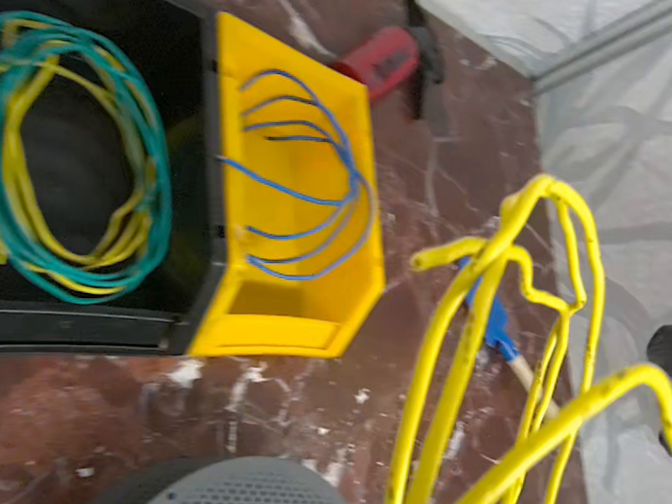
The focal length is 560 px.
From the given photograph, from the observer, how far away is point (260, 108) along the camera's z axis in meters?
0.411

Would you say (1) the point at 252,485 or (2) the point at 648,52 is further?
(2) the point at 648,52

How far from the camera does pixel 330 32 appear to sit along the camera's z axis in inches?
21.07

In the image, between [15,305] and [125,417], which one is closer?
[15,305]

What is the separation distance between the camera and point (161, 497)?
0.869ft

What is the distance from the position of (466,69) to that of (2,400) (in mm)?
589

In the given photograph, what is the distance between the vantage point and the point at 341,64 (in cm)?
47.6

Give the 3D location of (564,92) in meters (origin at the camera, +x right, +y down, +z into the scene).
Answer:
(0.350, -0.222, 0.862)

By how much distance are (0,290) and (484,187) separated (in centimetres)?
52.3

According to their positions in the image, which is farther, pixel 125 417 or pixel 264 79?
pixel 264 79

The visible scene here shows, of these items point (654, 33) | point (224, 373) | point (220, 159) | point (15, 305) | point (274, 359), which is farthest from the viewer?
point (654, 33)

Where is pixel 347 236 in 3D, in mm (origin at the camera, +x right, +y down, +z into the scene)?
(10, -8, 411)

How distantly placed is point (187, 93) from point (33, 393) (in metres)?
0.174

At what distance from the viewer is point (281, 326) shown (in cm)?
36.7

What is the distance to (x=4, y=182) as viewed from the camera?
24.6 centimetres

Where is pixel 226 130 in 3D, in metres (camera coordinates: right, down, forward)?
(-0.059, -0.061, 0.328)

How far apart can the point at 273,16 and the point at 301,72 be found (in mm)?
125

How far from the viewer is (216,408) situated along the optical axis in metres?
0.368

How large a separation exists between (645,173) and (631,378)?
772mm

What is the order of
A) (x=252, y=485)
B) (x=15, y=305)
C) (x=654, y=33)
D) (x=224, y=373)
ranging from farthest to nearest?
1. (x=654, y=33)
2. (x=224, y=373)
3. (x=252, y=485)
4. (x=15, y=305)

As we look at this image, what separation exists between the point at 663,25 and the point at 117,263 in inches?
29.59

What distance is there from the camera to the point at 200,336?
0.328 m

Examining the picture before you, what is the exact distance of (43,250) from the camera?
0.258m
